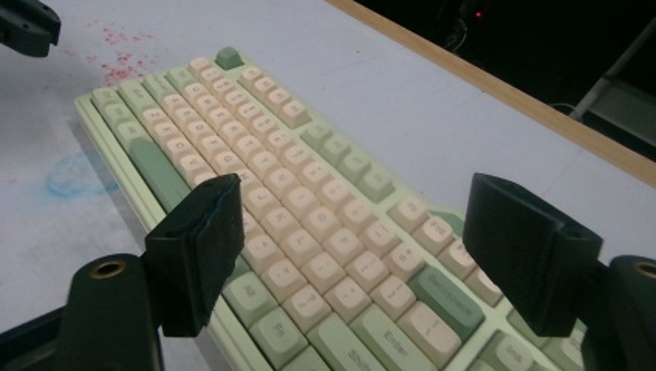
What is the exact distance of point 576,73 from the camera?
136.1cm

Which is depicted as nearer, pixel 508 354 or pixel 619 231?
pixel 508 354

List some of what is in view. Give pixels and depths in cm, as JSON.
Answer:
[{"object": "keys", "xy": [269, 155], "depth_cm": 22.1}]

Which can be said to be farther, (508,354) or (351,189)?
(351,189)

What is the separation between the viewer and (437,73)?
410 millimetres

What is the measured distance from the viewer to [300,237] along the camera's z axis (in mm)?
183

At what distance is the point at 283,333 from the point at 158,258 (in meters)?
0.099

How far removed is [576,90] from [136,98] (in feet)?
5.451

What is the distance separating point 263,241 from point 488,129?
27.2 cm

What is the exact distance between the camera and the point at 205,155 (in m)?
0.220

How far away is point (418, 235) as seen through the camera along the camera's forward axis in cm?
19.3

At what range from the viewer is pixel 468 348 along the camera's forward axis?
0.159 m

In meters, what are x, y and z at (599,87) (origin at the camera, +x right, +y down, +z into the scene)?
(1.055, -0.380, 1.292)

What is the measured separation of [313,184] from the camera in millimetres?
209

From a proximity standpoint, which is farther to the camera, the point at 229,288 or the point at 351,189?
the point at 351,189

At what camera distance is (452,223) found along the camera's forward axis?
0.668ft

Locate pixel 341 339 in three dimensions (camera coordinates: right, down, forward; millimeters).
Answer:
(6, 69, 150)

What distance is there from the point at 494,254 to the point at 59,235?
0.746ft
